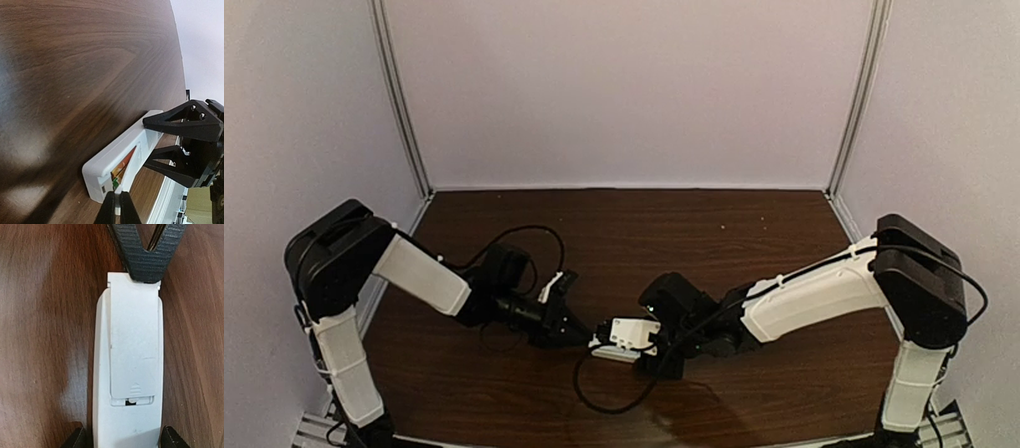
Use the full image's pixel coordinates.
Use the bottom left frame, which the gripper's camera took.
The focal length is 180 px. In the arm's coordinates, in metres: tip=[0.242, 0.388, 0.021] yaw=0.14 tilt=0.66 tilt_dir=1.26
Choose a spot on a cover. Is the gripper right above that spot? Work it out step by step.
Cover: at (131, 348)
Spot straight below the gripper: (124, 436)
Error right in the picture ≈ -0.001 m
Error up in the picture ≈ 0.050 m
Picture right, in the arm's axes = (cos(yaw), sin(yaw)) = (cos(0.14), sin(0.14)) = (0.990, 0.140)
Picture up, in the arm's axes = (-sin(yaw), cos(yaw)) = (-0.140, 0.990)
Move = error right × picture right + error up × picture up = -0.001 × (0.990, 0.140) + 0.050 × (-0.140, 0.990) = (-0.008, 0.049) m
Goal = tip + move = (0.242, 0.388) + (-0.008, 0.049) = (0.234, 0.437) m
Length of the move = √((-0.008)² + 0.049²) = 0.050 m
Lined up (within 0.02 m)? 0.050 ≥ 0.02, so no
